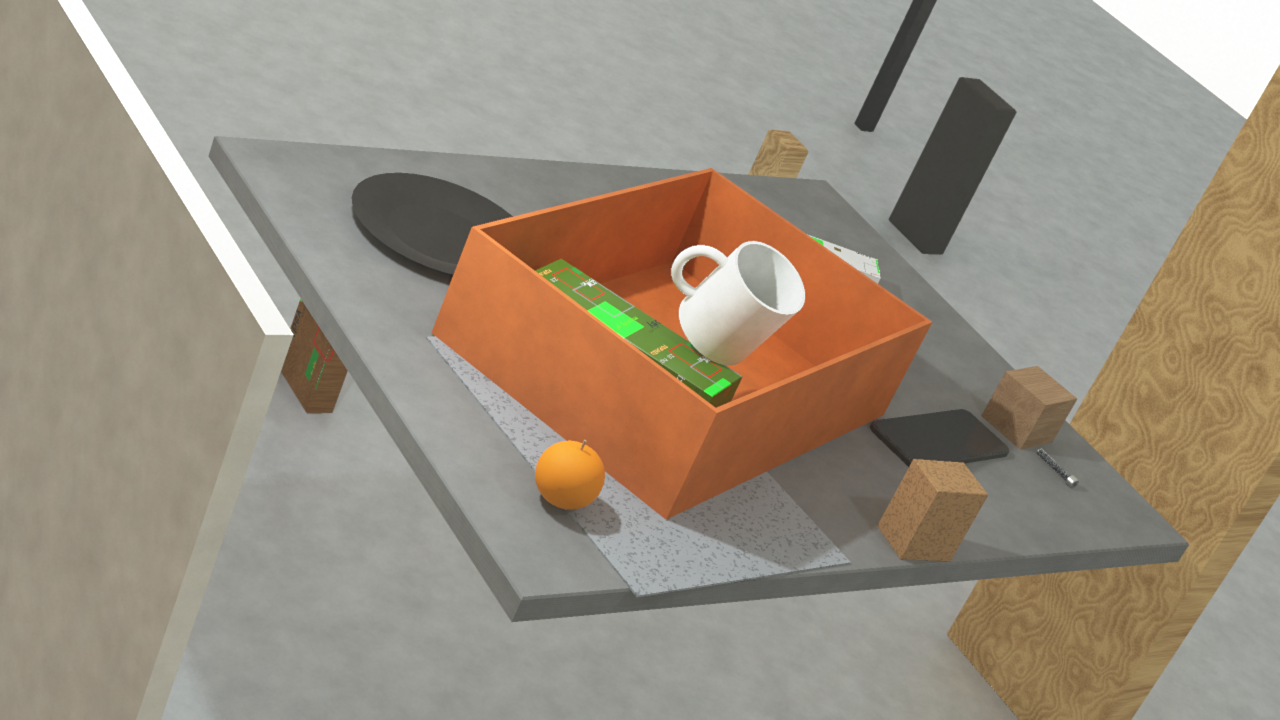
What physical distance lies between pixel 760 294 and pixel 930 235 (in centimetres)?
287.7

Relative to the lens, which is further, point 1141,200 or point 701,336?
point 1141,200

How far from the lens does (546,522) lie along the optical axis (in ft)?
5.72

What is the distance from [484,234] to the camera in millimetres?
1867

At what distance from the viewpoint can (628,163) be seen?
15.076 ft

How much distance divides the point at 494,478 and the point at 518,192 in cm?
55.8

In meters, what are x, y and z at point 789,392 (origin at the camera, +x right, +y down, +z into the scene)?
(0.137, 0.030, 1.864)

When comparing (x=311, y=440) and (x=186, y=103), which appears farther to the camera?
(x=186, y=103)

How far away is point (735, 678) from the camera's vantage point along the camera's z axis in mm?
3150

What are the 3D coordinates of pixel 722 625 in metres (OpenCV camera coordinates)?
(0.131, 0.423, 3.253)

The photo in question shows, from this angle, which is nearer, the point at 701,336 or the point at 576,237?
the point at 701,336

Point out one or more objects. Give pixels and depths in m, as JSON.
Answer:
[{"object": "phone", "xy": [939, 437], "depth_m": 2.119}, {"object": "mug", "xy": [731, 306], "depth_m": 1.875}]

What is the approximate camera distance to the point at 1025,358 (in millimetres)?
4518

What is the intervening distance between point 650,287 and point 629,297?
0.04 metres

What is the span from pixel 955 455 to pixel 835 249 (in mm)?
344

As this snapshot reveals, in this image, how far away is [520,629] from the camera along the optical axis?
305.3 centimetres

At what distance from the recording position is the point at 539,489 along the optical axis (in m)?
1.75

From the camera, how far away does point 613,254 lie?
211.4 cm
